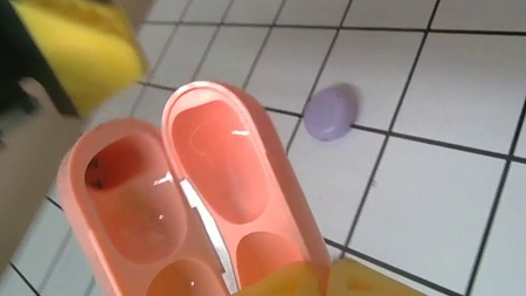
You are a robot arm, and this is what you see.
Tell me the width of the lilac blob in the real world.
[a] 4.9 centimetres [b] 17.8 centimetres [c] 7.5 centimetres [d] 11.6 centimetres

a

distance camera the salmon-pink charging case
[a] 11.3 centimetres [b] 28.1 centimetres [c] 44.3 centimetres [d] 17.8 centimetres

a

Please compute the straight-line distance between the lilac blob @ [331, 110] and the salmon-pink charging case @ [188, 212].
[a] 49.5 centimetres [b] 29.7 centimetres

b

